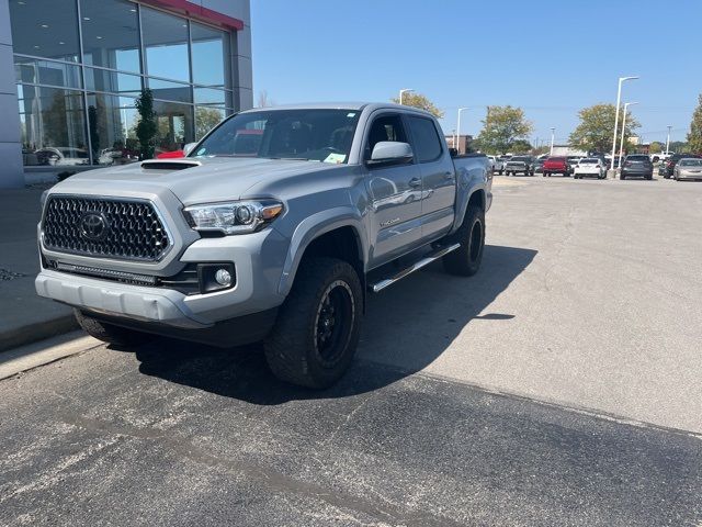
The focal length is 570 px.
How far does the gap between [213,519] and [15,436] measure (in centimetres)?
150

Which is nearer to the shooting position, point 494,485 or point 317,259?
point 494,485

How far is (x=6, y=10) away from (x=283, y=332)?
14.6 meters

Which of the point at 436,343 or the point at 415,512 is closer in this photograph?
the point at 415,512

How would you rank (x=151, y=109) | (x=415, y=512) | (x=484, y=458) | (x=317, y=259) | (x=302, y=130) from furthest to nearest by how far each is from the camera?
1. (x=151, y=109)
2. (x=302, y=130)
3. (x=317, y=259)
4. (x=484, y=458)
5. (x=415, y=512)

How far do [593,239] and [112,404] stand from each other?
933cm

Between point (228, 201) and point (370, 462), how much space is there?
1604 mm

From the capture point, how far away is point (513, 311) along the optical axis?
593cm

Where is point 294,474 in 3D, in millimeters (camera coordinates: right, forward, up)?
(-283, 2865, -1057)

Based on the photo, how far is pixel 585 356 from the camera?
182 inches

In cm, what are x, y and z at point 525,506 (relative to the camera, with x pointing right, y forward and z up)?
(80, 263, -112)

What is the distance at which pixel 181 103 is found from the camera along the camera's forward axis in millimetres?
21219

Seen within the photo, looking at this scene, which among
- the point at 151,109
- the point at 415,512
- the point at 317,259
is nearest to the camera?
the point at 415,512

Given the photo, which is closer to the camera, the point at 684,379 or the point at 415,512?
the point at 415,512

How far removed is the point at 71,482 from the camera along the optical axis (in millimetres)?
2801

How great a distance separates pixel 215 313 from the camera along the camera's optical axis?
318cm

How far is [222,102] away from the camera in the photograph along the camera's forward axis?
22953 mm

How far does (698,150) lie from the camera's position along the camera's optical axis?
62.7m

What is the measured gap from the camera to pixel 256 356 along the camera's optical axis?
14.6 ft

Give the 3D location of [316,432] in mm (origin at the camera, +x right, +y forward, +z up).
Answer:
(-199, 3295, -969)

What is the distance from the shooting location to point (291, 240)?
3.36 m

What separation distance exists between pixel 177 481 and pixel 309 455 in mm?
680

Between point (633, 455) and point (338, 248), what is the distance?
7.35ft
